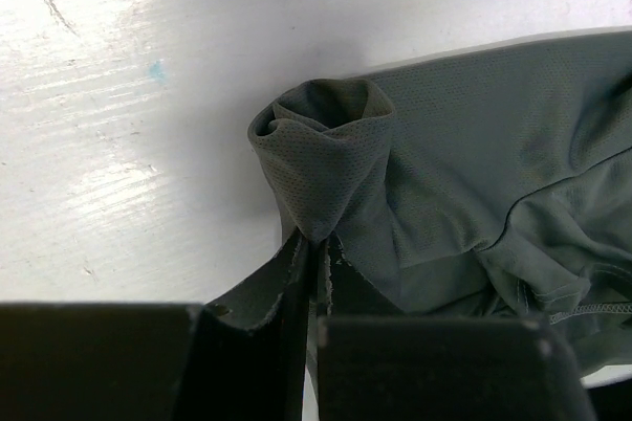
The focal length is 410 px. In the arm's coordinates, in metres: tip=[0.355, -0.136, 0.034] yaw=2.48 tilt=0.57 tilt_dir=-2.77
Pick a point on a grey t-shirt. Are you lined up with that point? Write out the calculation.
Grey t-shirt: at (495, 180)
Where the gripper would land: (302, 208)
Error right in the picture: about 0.091 m
Error up in the picture: about 0.004 m
Picture right, in the arm's axes = (cos(yaw), sin(yaw)) = (cos(2.48), sin(2.48)) = (-0.789, 0.614)
Picture up, in the arm's axes = (-sin(yaw), cos(yaw)) = (-0.614, -0.789)
Move = error right * picture right + error up * picture up = 0.091 * (-0.789, 0.614) + 0.004 * (-0.614, -0.789) = (-0.074, 0.053) m
Target = tip + move = (0.355, -0.136) + (-0.074, 0.053) = (0.281, -0.083) m
Length of the move = sqrt((-0.074)^2 + 0.053^2) = 0.091 m
Lined up (within 0.02 m)? 0.091 >= 0.02, so no
